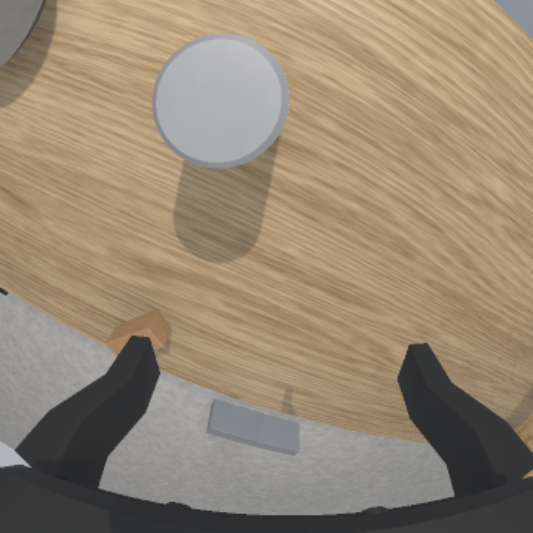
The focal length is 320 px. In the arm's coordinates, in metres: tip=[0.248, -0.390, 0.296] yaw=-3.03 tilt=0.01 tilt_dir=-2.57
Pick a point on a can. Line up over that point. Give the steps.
Can: pixel (220, 101)
Where the gripper would land: (281, 192)
Offset right in the picture ≈ -0.032 m
Offset up in the picture ≈ 0.079 m
Picture right, in the arm's axes = (cos(yaw), sin(yaw)) = (cos(-3.03), sin(-3.03)) = (-0.994, -0.111)
Picture up, in the arm's axes = (-sin(yaw), cos(yaw)) = (0.111, -0.994)
Move = offset right * picture right + offset up * picture up = -0.032 * (-0.994, -0.111) + 0.079 * (0.111, -0.994) = (0.041, -0.075) m
Target = tip + move = (0.248, -0.390) + (0.041, -0.075) = (0.289, -0.465) m
Length of the move = sqrt(0.041^2 + (-0.075)^2) = 0.085 m
Lined up before moving (within 0.02 m)? 0.085 >= 0.02, so no
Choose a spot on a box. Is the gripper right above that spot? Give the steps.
Box: pixel (141, 327)
Where the gripper would land: (281, 192)
Offset right in the picture ≈ -0.146 m
Offset up in the picture ≈ -0.139 m
Picture right, in the arm's axes = (cos(yaw), sin(yaw)) = (cos(-3.03), sin(-3.03)) = (-0.994, -0.111)
Picture up, in the arm's axes = (-sin(yaw), cos(yaw)) = (0.111, -0.994)
Move = offset right * picture right + offset up * picture up = -0.146 * (-0.994, -0.111) + (-0.139) * (0.111, -0.994) = (0.130, 0.154) m
Target = tip + move = (0.248, -0.390) + (0.130, 0.154) = (0.378, -0.236) m
Length of the move = sqrt(0.130^2 + 0.154^2) = 0.202 m
Lined up (within 0.02 m)? 0.202 >= 0.02, so no
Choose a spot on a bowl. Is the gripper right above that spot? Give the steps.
Bowl: pixel (18, 21)
Where the gripper would land: (281, 192)
Offset right in the picture ≈ -0.273 m
Offset up in the picture ≈ 0.199 m
Picture right, in the arm's axes = (cos(yaw), sin(yaw)) = (cos(-3.03), sin(-3.03)) = (-0.994, -0.111)
Picture up, in the arm's axes = (-sin(yaw), cos(yaw)) = (0.111, -0.994)
Move = offset right * picture right + offset up * picture up = -0.273 * (-0.994, -0.111) + 0.199 * (0.111, -0.994) = (0.293, -0.168) m
Target = tip + move = (0.248, -0.390) + (0.293, -0.168) = (0.541, -0.558) m
Length of the move = sqrt(0.293^2 + (-0.168)^2) = 0.338 m
Lined up (within 0.02 m)? 0.338 >= 0.02, so no
